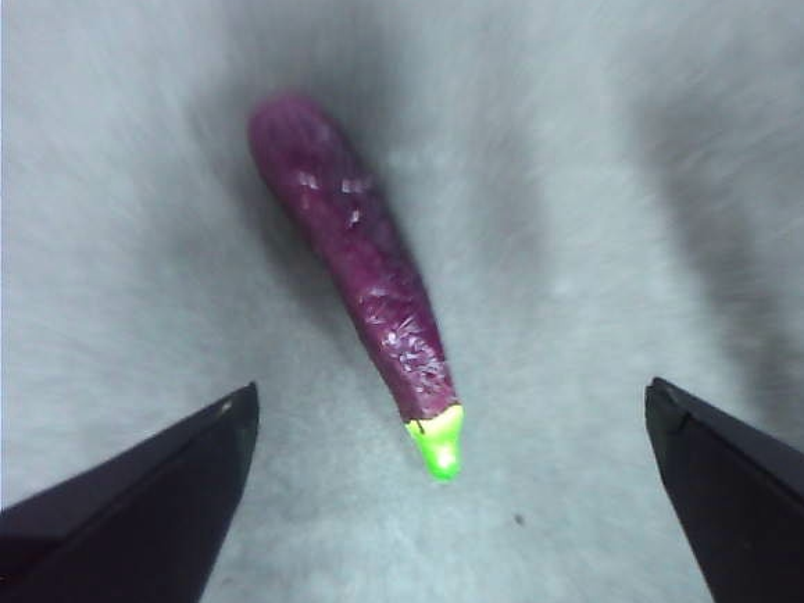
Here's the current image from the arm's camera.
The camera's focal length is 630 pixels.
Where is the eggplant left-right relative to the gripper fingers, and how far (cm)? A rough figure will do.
4cm left
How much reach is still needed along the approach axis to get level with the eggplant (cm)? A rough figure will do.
roughly 12cm
